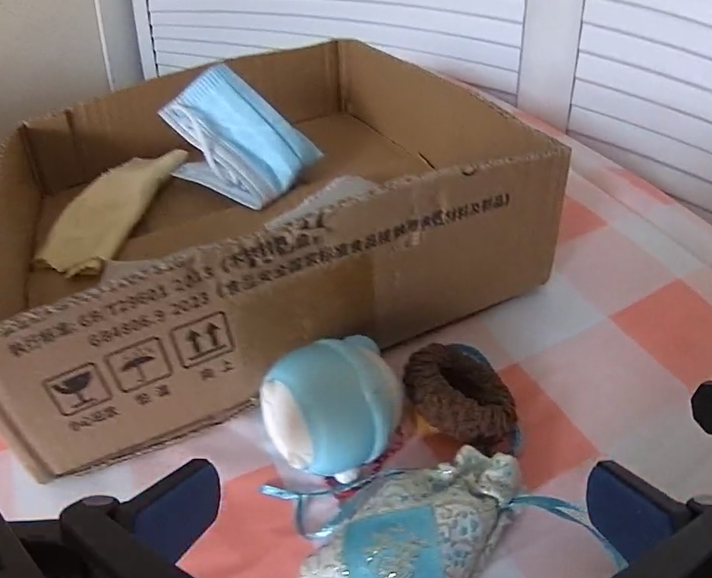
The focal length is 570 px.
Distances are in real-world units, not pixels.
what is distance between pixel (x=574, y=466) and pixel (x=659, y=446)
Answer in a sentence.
That's roughly 3.8cm.
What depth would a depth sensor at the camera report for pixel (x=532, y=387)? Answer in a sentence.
That's 22.5cm.
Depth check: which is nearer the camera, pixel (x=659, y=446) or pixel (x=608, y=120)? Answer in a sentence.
Pixel (x=659, y=446) is closer.
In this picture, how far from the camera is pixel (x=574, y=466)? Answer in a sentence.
The depth is 19.2cm.
